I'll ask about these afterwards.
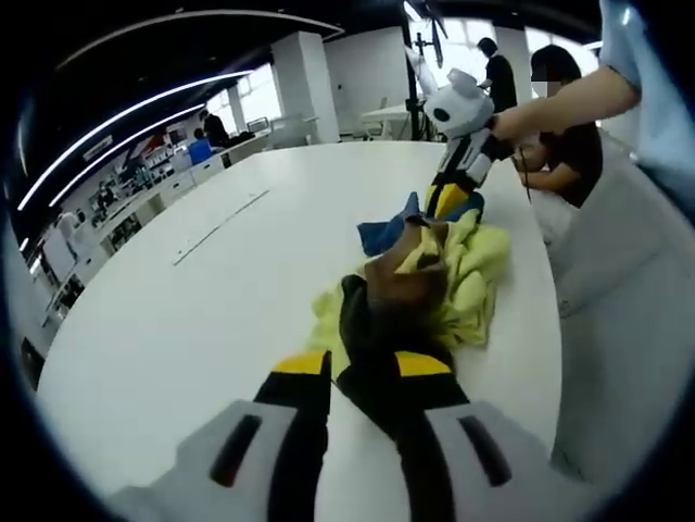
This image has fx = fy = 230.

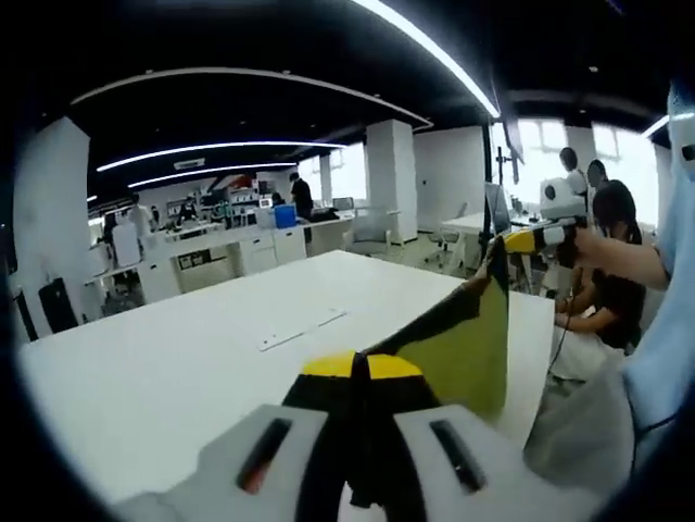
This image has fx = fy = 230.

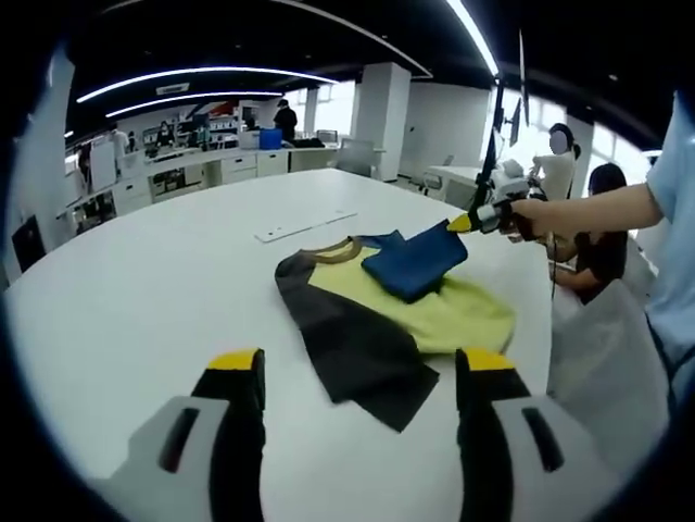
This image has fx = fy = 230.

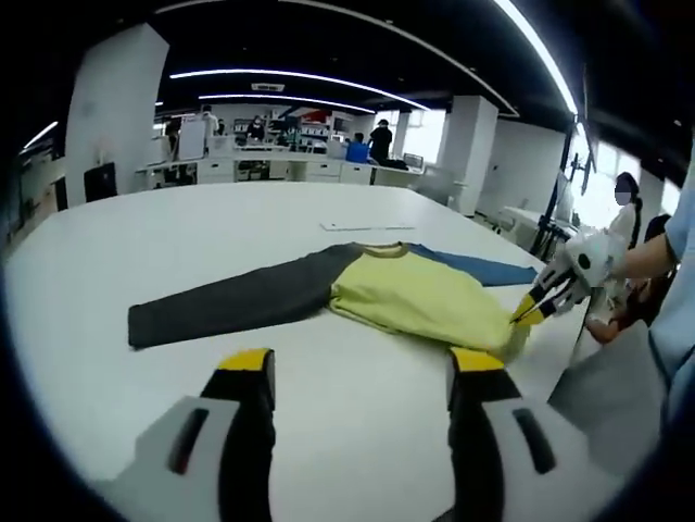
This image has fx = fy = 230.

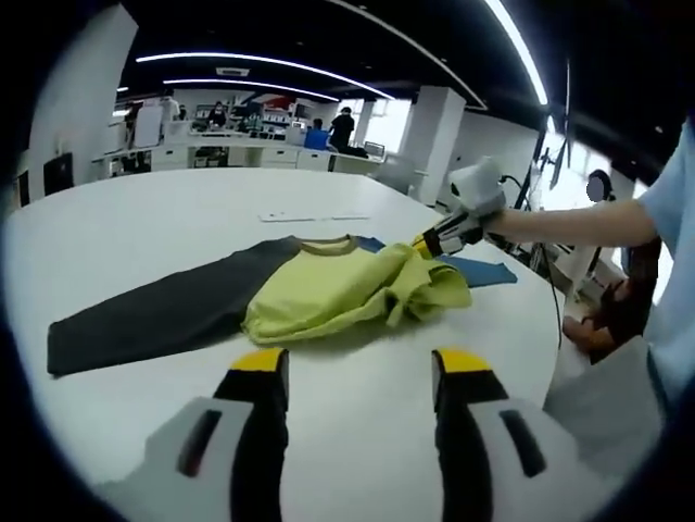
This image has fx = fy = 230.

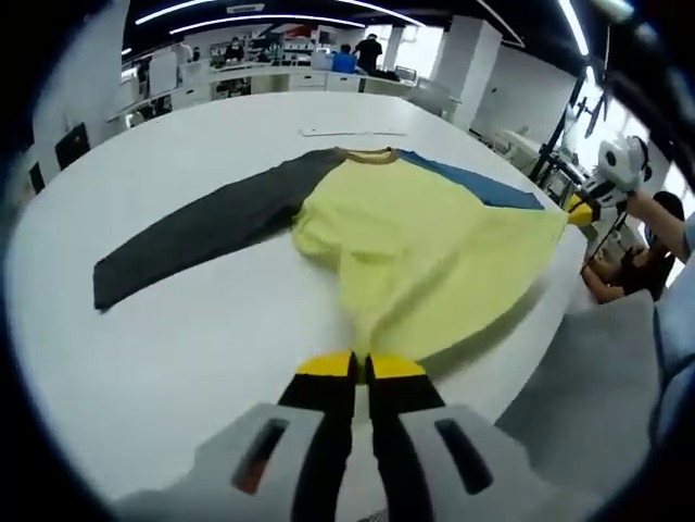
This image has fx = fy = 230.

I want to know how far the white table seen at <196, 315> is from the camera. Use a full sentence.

The distance from the camera to the white table seen at <196, 315> is 0.16 metres.

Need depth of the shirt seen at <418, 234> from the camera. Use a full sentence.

The shirt seen at <418, 234> appears at a camera distance of 0.27 metres.

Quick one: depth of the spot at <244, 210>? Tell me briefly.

The spot at <244, 210> sits 0.26 metres from the camera.

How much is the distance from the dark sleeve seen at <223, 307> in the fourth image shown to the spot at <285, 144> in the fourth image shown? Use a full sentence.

As the crow flies, the dark sleeve seen at <223, 307> in the fourth image shown to the spot at <285, 144> in the fourth image shown is 5.89 metres.

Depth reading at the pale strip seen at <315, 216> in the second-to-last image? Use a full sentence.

The pale strip seen at <315, 216> in the second-to-last image lies at roughly 0.53 metres from the camera.

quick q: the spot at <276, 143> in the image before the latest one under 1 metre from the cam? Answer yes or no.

No

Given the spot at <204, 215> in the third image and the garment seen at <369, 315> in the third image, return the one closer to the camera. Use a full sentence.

Measured from the camera, the closer of the spot at <204, 215> in the third image and the garment seen at <369, 315> in the third image is the garment seen at <369, 315> in the third image.

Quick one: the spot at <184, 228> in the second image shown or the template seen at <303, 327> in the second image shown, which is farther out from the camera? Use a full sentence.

Of the template seen at <303, 327> in the second image shown and the spot at <184, 228> in the second image shown, the more distant from the viewpoint is the spot at <184, 228> in the second image shown.

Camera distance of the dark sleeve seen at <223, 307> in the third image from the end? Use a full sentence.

The picture puts the dark sleeve seen at <223, 307> in the third image from the end at a depth of 0.27 metres.

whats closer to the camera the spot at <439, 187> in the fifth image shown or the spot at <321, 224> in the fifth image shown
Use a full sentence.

Of the spot at <439, 187> in the fifth image shown and the spot at <321, 224> in the fifth image shown, the camera is closer to the spot at <321, 224> in the fifth image shown.

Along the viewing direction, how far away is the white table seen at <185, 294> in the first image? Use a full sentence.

Relative to the camera, the white table seen at <185, 294> in the first image sits at a depth of 0.27 metres.

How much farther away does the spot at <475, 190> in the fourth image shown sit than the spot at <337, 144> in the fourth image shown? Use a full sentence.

The spot at <475, 190> in the fourth image shown is more remote from the camera than the spot at <337, 144> in the fourth image shown by 1.37 metres.

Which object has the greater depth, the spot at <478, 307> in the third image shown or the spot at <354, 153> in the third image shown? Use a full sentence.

Looking at the spot at <478, 307> in the third image shown and the spot at <354, 153> in the third image shown, the one further back is the spot at <354, 153> in the third image shown.

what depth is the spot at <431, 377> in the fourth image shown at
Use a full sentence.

The spot at <431, 377> in the fourth image shown appears at a camera distance of 0.23 metres.

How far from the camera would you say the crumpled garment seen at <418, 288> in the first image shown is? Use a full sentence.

In camera coordinates, the crumpled garment seen at <418, 288> in the first image shown has a depth of 0.13 metres.

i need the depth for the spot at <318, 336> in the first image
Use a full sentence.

The distance from the camera to the spot at <318, 336> in the first image is 0.17 metres.

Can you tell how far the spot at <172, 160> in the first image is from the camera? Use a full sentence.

The z-distance from the camera to the spot at <172, 160> in the first image is 1.93 metres.

